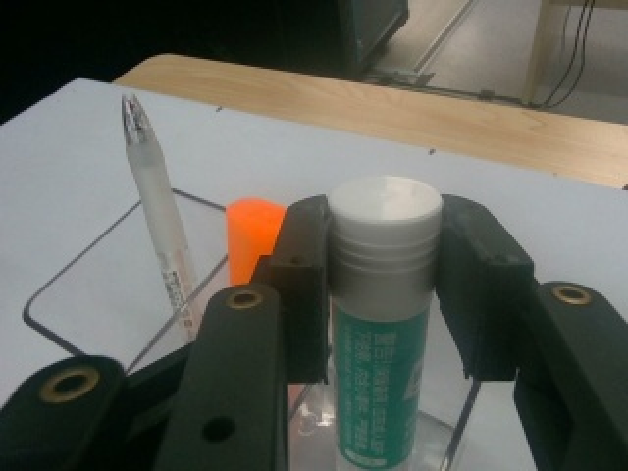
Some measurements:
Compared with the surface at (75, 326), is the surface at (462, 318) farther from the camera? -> Nope.
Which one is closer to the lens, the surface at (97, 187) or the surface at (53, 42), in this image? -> The surface at (97, 187).
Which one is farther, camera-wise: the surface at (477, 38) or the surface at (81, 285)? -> The surface at (477, 38).
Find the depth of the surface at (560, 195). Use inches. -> ~10.0 inches.
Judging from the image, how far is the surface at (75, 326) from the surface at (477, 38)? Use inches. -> ~81.5 inches.
